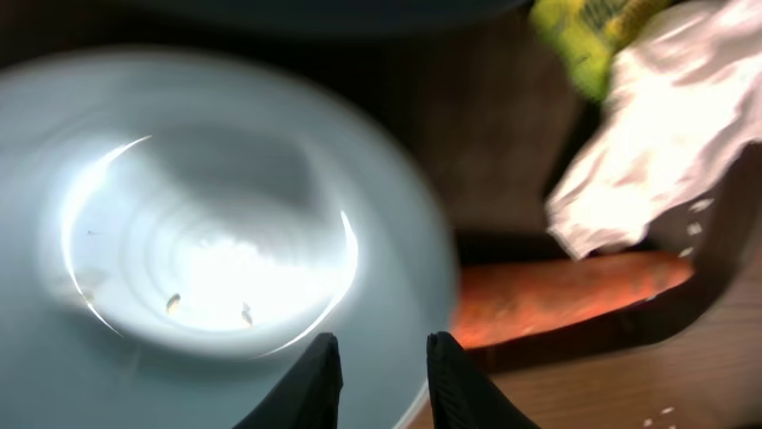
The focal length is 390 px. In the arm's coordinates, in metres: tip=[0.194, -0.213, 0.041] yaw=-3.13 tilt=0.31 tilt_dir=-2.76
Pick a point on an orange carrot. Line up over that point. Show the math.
Orange carrot: at (522, 298)
Where the gripper would land: (349, 280)
Offset right in the picture ≈ 0.058 m
Offset up in the picture ≈ -0.009 m
Picture right, in the arm's axes = (cos(yaw), sin(yaw)) = (cos(-3.13), sin(-3.13)) = (-1.000, -0.012)
Picture up, in the arm's axes = (-sin(yaw), cos(yaw)) = (0.012, -1.000)
Move = offset right × picture right + offset up × picture up = 0.058 × (-1.000, -0.012) + (-0.009) × (0.012, -1.000) = (-0.058, 0.008) m
Target = tip + move = (0.194, -0.213) + (-0.058, 0.008) = (0.136, -0.205) m
Length of the move = √((-0.058)² + 0.008²) = 0.059 m
Lined up before the move (within 0.02 m)? 0.059 ≥ 0.02, so no
